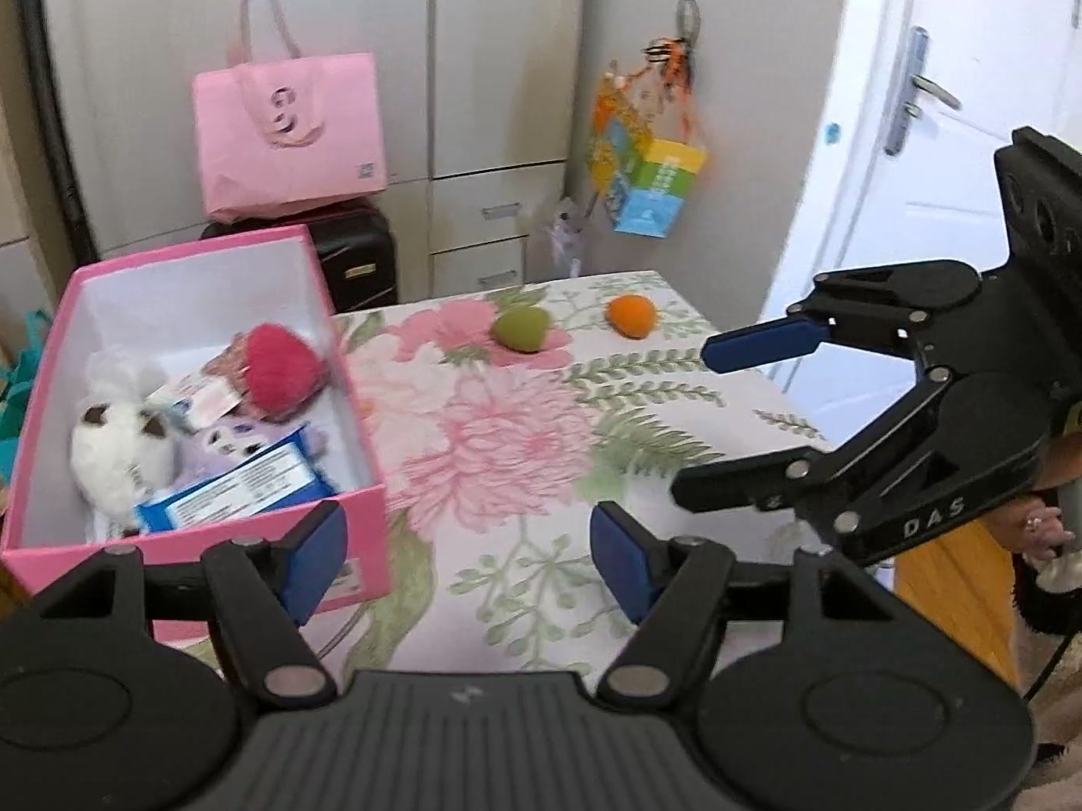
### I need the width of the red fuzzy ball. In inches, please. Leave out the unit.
2.5

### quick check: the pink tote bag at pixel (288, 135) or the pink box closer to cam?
pink box

